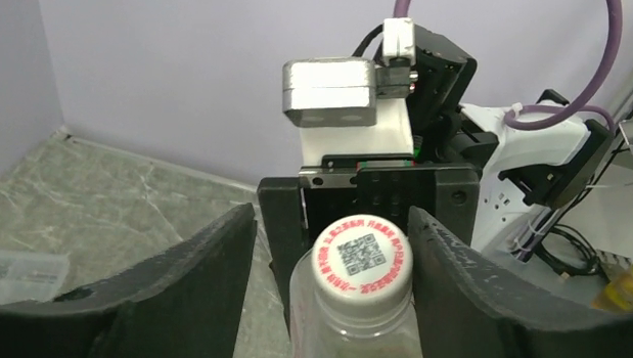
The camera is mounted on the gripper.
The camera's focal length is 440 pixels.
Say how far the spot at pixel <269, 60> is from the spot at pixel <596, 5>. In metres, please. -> 0.536 metres
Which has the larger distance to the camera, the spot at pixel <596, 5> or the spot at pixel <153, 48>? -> The spot at pixel <153, 48>
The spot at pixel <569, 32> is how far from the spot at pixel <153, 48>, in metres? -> 0.710 metres
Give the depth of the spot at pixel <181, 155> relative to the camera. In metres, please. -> 0.962 metres
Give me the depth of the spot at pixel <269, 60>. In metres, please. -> 0.787 metres
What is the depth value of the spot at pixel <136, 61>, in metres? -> 0.835 metres
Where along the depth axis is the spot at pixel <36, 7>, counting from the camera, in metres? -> 0.789 metres
